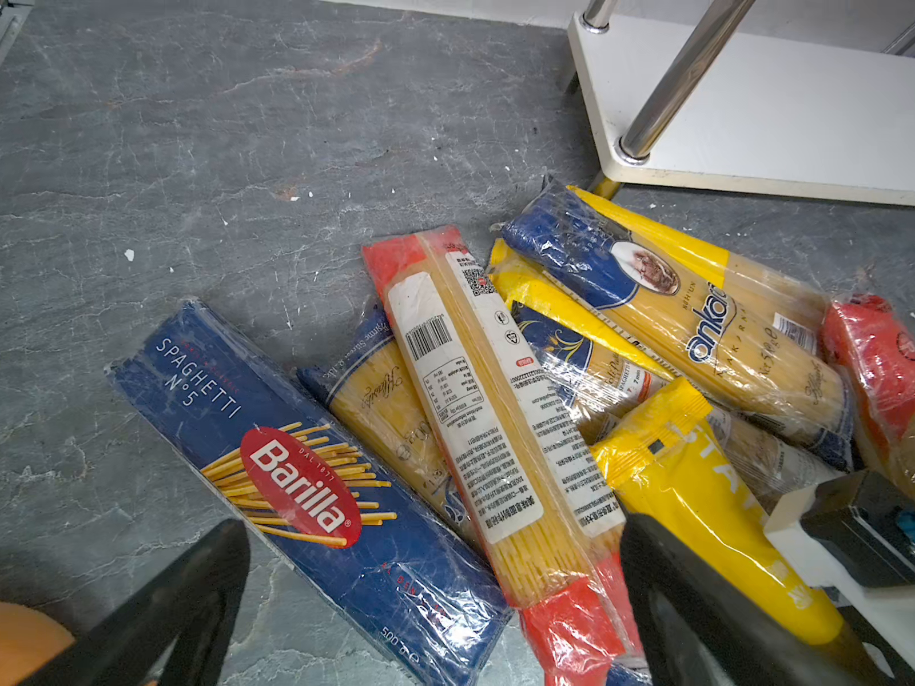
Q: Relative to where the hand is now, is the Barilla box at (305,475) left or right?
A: Left
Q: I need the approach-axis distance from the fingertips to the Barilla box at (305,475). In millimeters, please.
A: Approx. 96 millimeters
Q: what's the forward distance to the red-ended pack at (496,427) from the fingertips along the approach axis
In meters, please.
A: Approx. 0.108 meters
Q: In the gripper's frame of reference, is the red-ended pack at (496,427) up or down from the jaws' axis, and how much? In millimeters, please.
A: Down by 58 millimeters
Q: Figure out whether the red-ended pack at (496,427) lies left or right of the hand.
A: Right
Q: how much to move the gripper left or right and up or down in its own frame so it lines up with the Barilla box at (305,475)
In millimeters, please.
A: Left by 72 millimeters, then down by 78 millimeters
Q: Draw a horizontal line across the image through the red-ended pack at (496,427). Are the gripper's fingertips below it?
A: Yes
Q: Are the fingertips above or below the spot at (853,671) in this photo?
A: Above
